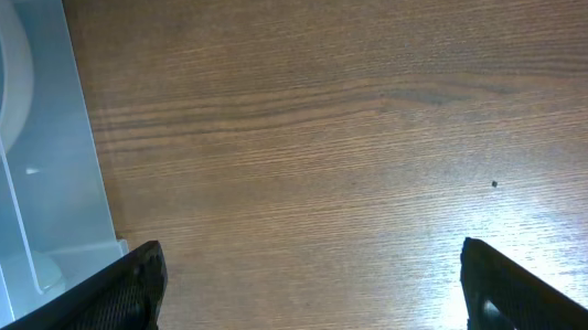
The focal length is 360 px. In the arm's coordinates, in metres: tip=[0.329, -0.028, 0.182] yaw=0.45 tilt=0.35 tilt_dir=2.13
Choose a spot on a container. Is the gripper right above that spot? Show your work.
Container: pixel (36, 241)
Spot straight below the gripper: (315, 154)
Error right in the picture ~ -0.236 m
Error up in the picture ~ -0.078 m
Picture right, in the arm's axes = (cos(yaw), sin(yaw)) = (cos(0.45), sin(0.45)) = (0.900, 0.435)
Picture up, in the arm's axes = (-sin(yaw), cos(yaw)) = (-0.435, 0.900)
Move = error right * picture right + error up * picture up = -0.236 * (0.900, 0.435) + (-0.078) * (-0.435, 0.900) = (-0.178, -0.173) m
Goal = tip + move = (0.329, -0.028) + (-0.178, -0.173) = (0.151, -0.201) m
Distance to move = sqrt((-0.178)**2 + (-0.173)**2) = 0.248 m
Lined up (within 0.02 m)? 0.248 >= 0.02, so no
